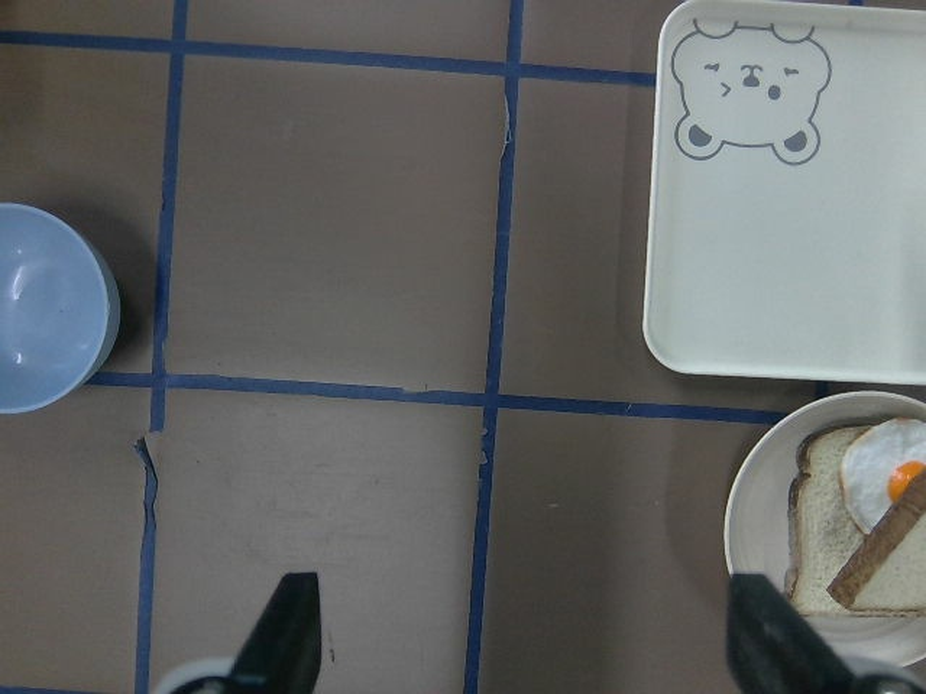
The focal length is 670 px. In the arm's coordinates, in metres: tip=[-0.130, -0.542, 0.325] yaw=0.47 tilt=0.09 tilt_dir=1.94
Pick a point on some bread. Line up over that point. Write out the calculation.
Bread: at (825, 538)
Where the gripper would land: (481, 421)
Gap right in the image ≈ 0.243 m
Gap up in the image ≈ -0.085 m
Image right, in the arm's axes = (cos(yaw), sin(yaw)) = (cos(0.47), sin(0.47)) = (0.892, 0.453)
Image up, in the arm's axes = (-sin(yaw), cos(yaw)) = (-0.453, 0.892)
Move = gap right × image right + gap up × image up = 0.243 × (0.892, 0.453) + (-0.085) × (-0.453, 0.892) = (0.255, 0.034) m
Target = tip + move = (-0.130, -0.542) + (0.255, 0.034) = (0.125, -0.508) m
Length of the move = √(0.255² + 0.034²) = 0.257 m
Lined up before moving (within 0.02 m)? 0.257 ≥ 0.02, so no
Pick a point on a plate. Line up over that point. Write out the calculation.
Plate: at (757, 505)
Where the gripper would land: (481, 421)
Gap right in the image ≈ 0.200 m
Gap up in the image ≈ -0.063 m
Image right, in the arm's axes = (cos(yaw), sin(yaw)) = (cos(0.47), sin(0.47)) = (0.892, 0.453)
Image up, in the arm's axes = (-sin(yaw), cos(yaw)) = (-0.453, 0.892)
Move = gap right × image right + gap up × image up = 0.200 × (0.892, 0.453) + (-0.063) × (-0.453, 0.892) = (0.207, 0.034) m
Target = tip + move = (-0.130, -0.542) + (0.207, 0.034) = (0.077, -0.508) m
Length of the move = √(0.207² + 0.034²) = 0.210 m
Lined up before moving (within 0.02 m)? 0.210 ≥ 0.02, so no
